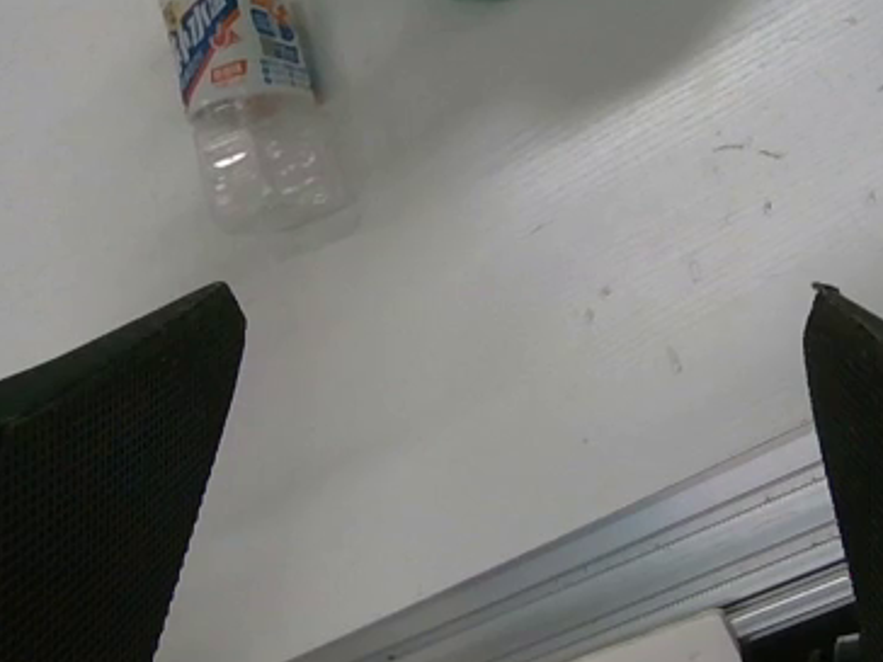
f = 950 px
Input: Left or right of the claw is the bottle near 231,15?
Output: left
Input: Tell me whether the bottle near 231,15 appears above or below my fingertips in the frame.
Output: above
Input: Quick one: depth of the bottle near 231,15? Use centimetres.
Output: 53.7 cm
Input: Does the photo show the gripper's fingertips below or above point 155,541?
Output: above
